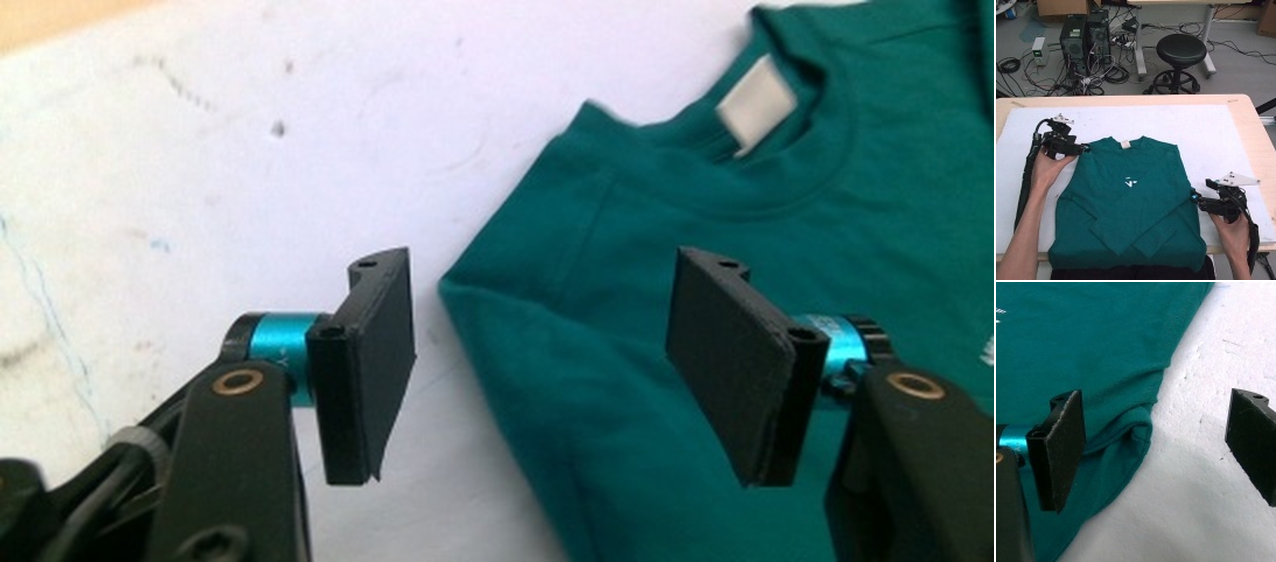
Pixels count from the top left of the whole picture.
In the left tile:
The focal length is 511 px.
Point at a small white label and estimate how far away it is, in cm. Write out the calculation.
Location: (755, 99)
Edges: (728, 131), (781, 78)
Apparent size = √((781 - 728)² + (131 - 78)²) = 75 px
Actual size ≈ 2.8 cm
Distance = focal length × actual size / apparent size = 511 × 2.8 / 75 = 19.1 cm
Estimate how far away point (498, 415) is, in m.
0.140
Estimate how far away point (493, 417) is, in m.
0.149
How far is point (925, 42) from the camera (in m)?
0.224
